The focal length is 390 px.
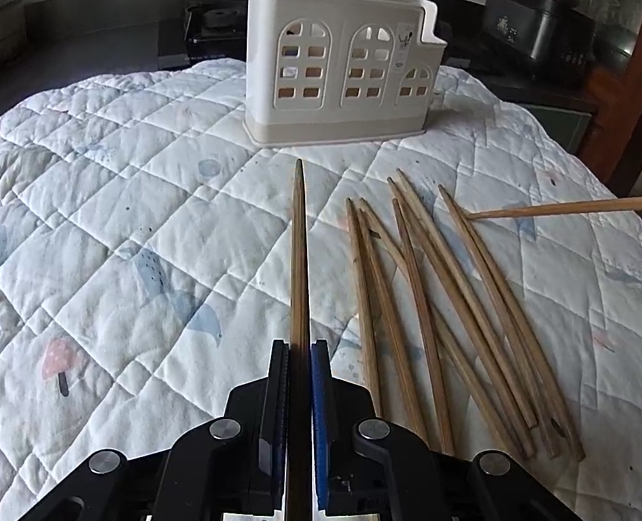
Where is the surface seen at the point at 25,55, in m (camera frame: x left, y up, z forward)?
(0.689, 0.482, 0.625)

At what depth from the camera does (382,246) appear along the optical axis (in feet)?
0.891

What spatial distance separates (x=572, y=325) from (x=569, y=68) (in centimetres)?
94.5

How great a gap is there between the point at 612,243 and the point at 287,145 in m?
0.343

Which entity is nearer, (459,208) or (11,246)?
(11,246)

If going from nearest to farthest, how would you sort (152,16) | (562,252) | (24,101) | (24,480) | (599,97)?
(24,480) < (562,252) < (24,101) < (152,16) < (599,97)

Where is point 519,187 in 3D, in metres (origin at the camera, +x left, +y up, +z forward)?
(-0.205, 0.073, 0.362)

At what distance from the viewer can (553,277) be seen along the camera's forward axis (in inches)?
10.73

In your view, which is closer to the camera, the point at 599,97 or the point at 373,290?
the point at 373,290

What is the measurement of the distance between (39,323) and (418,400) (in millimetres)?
220

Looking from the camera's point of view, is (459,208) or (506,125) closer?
(459,208)

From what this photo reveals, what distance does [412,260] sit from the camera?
246 millimetres

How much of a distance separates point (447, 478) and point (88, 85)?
1.872 ft

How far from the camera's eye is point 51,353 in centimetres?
17.7

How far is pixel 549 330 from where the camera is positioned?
23.2 centimetres

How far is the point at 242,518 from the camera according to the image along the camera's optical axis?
13.9 cm

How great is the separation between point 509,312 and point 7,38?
1.022m

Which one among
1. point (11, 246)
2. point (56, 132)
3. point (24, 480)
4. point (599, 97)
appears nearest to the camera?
point (24, 480)

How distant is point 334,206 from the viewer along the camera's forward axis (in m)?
0.294

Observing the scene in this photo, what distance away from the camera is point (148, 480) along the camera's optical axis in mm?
62

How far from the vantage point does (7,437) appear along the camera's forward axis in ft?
0.450

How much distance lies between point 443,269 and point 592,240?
0.198 meters

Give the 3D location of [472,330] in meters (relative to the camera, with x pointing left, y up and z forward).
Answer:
(-0.091, -0.042, 0.222)
